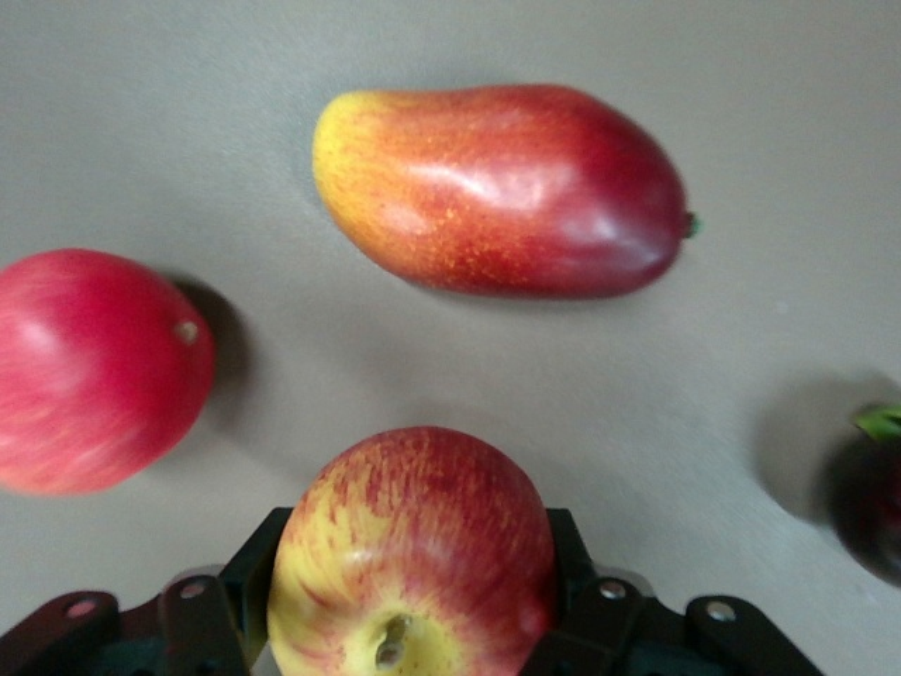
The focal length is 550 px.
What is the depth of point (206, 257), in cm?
21.2
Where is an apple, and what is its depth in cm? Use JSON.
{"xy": [417, 569], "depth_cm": 10.9}
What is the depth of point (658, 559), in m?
0.22
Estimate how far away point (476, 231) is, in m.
0.16
